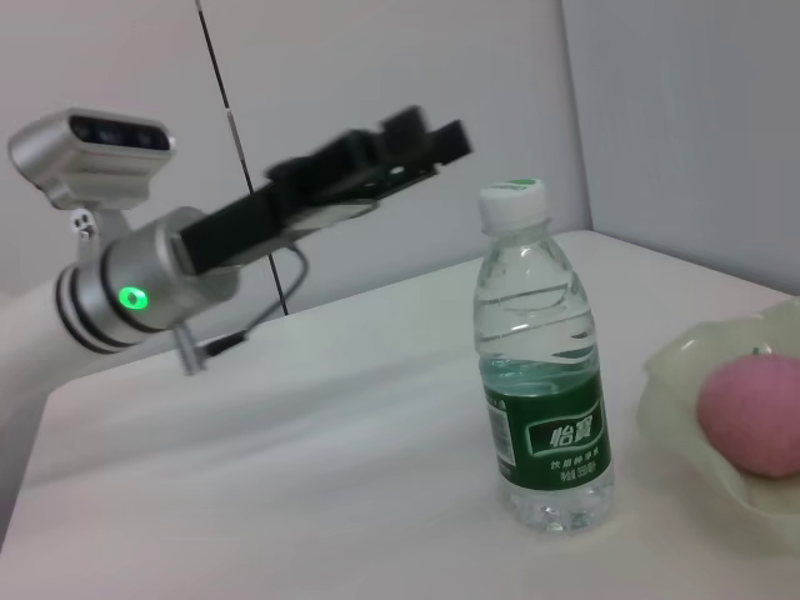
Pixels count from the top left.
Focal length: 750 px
- If objects in the photo were listed from top to bottom, which of the white cap at x=513, y=205 or the bottle at x=534, y=324 would come later?
- the bottle
- For a close-range photo scan at the same distance, which of the white cap at x=513, y=205 or the bottle at x=534, y=324 would take more shots to cover completely?
- the bottle
